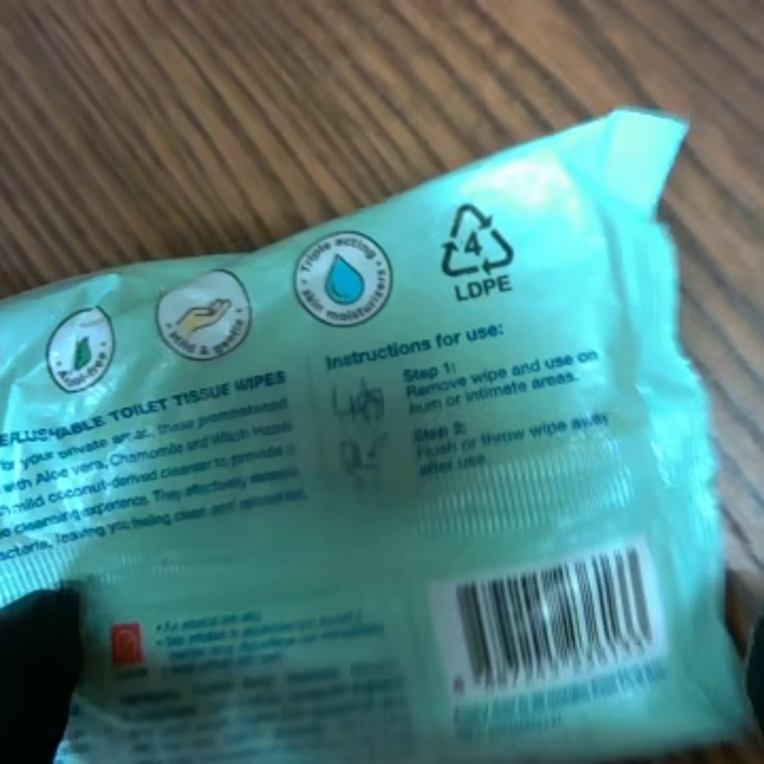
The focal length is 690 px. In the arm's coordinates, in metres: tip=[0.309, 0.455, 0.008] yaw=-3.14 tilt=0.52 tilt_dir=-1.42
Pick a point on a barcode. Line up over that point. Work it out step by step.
Barcode: at (565, 622)
Spot straight below the gripper: (411, 629)
Error right in the image ≈ 0.022 m
Error up in the image ≈ 0.001 m
Image right, in the arm's axes = (cos(yaw), sin(yaw)) = (cos(-3.14), sin(-3.14)) = (-1.000, -0.002)
Image up, in the arm's axes = (-sin(yaw), cos(yaw)) = (0.002, -1.000)
Move = error right * image right + error up * image up = 0.022 * (-1.000, -0.002) + 0.001 * (0.002, -1.000) = (-0.022, -0.001) m
Target = tip + move = (0.309, 0.455) + (-0.022, -0.001) = (0.287, 0.454) m
Distance to move = sqrt((-0.022)^2 + (-0.001)^2) = 0.022 m
Already lined up (within 0.02 m)? 0.022 >= 0.02, so no
